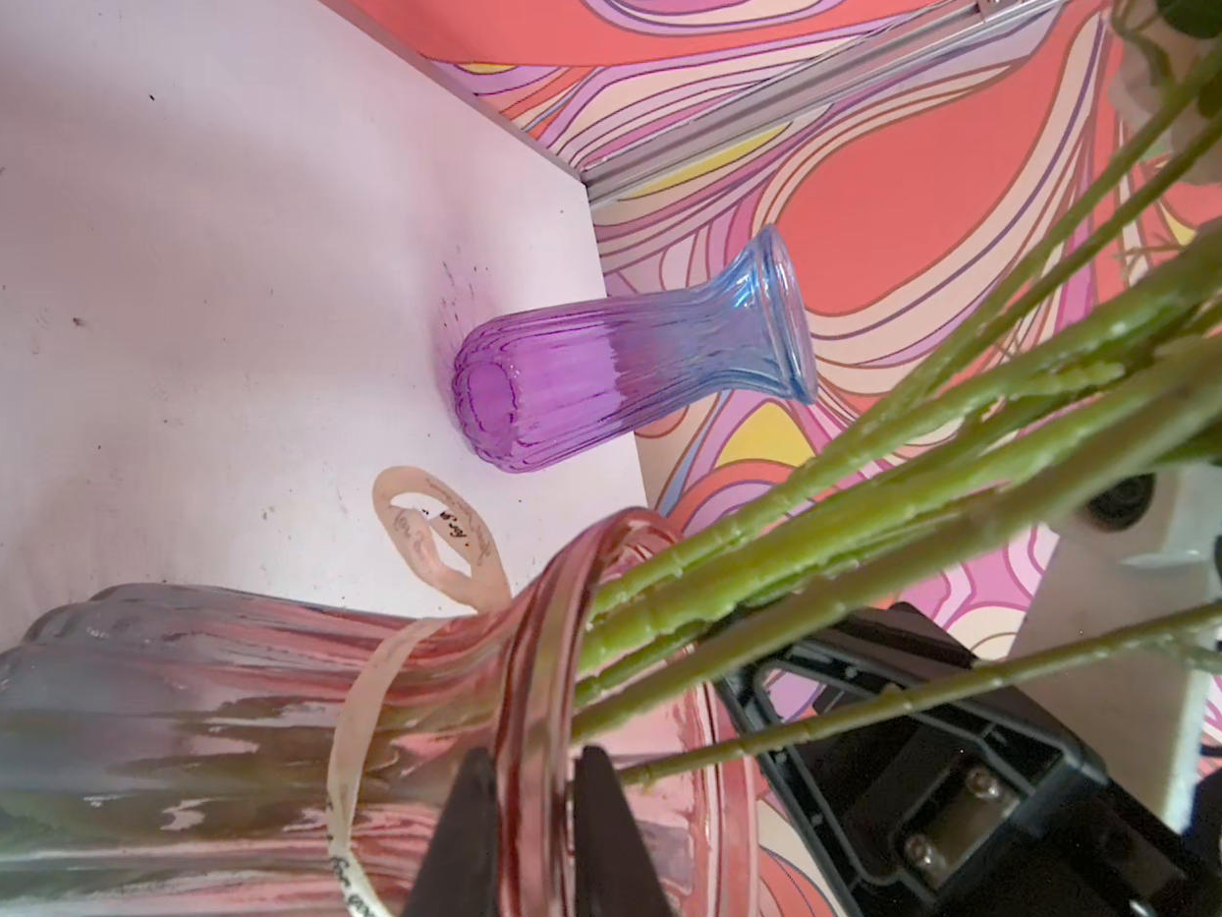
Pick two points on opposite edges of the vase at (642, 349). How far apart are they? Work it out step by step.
Actual size ≈ 22.9 cm
Edge pixels: (453, 396), (803, 311)
Size in the image = √((803 − 453)² + (396 − 311)²) = 360 px
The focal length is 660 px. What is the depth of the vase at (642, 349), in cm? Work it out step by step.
Depth = focal length × actual size ÷ size in the image = 660 × 22.9 ÷ 360 = 42.0 cm
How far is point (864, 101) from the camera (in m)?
0.677
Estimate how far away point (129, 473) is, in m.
0.259
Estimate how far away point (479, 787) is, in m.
0.084
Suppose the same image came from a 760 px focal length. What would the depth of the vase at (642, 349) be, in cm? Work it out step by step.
Depth = focal length × actual size ÷ size in the image = 760 × 22.9 ÷ 360 = 48.3 cm
